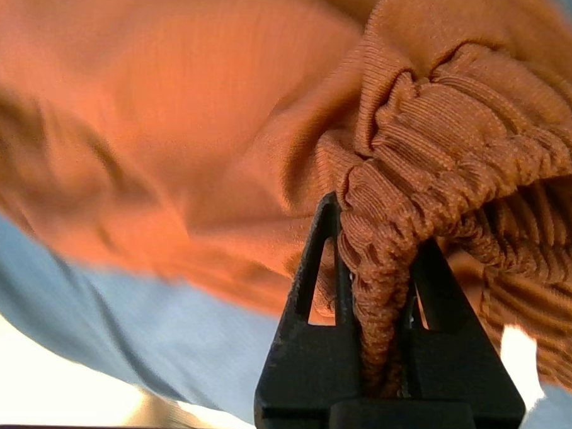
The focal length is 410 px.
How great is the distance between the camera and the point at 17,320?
0.49 meters

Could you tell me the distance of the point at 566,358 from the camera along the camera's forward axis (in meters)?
0.13

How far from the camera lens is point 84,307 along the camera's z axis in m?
0.41

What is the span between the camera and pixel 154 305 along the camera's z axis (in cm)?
33.9

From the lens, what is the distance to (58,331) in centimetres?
46.3

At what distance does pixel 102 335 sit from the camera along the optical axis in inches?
16.27

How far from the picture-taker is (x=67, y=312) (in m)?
0.43
